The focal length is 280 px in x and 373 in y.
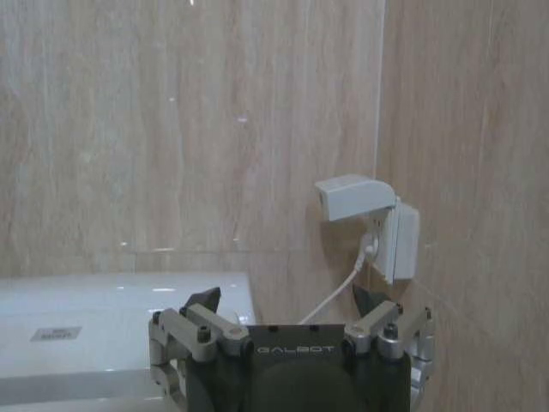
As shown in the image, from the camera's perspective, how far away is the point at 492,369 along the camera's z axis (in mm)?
327

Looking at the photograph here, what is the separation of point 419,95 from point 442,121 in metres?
0.069

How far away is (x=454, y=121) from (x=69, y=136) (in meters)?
0.624

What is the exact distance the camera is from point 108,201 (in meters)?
0.509

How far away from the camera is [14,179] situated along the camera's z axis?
0.486 metres

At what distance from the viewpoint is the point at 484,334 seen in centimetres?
34.0

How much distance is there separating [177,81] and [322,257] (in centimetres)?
35.8

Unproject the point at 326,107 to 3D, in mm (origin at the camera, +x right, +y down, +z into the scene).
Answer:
(88, -140, 511)

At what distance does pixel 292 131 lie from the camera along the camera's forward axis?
1.664 feet

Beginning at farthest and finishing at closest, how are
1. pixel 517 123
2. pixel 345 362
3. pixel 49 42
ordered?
pixel 49 42, pixel 517 123, pixel 345 362

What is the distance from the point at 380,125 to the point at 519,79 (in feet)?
0.768

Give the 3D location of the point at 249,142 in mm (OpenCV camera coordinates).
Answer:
(-52, -90, 503)

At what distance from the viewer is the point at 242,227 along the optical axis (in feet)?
1.752

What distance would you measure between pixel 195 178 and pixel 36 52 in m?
0.296

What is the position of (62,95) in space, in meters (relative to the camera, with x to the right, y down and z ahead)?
(-0.370, -0.146, 0.473)

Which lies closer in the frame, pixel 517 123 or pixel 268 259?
pixel 517 123

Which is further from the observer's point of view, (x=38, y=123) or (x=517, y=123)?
(x=38, y=123)

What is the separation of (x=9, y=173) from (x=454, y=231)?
0.726 m

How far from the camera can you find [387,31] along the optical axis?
52.3 cm

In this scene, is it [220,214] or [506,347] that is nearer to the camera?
[506,347]

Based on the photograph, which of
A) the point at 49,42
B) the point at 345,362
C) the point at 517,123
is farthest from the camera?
the point at 49,42

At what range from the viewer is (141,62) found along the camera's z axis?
1.555 feet

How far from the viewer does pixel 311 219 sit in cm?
53.1
